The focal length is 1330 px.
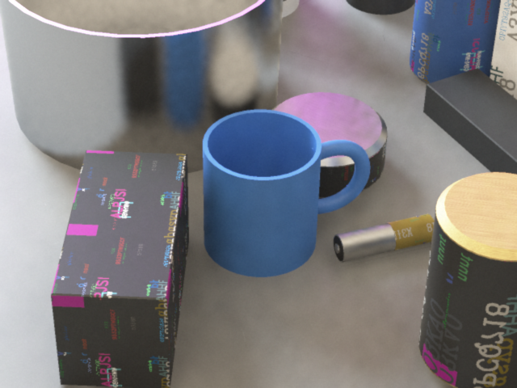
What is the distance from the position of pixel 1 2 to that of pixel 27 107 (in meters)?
0.075

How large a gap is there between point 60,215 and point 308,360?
206mm

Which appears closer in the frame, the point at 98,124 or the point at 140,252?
the point at 140,252

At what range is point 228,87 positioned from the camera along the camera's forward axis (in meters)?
0.890

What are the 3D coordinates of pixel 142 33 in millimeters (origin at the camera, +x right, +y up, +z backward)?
(-92, 127, -1051)

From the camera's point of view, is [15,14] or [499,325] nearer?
[499,325]

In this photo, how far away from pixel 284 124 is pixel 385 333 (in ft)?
0.486

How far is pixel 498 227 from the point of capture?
0.705m

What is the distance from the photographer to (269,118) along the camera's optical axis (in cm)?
84.4

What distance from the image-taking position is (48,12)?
100.6 cm

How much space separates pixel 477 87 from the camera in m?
0.960

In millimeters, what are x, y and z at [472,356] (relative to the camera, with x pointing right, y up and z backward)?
(119, -91, -738)

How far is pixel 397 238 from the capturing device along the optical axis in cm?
84.5

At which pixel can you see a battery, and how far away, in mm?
[384,238], 843 mm

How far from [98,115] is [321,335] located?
0.216 m

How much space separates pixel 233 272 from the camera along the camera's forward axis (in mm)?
838

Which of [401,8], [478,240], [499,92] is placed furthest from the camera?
[401,8]

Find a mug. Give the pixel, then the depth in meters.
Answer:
[273,207], 0.801 meters

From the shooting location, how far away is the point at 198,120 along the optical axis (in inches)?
35.09
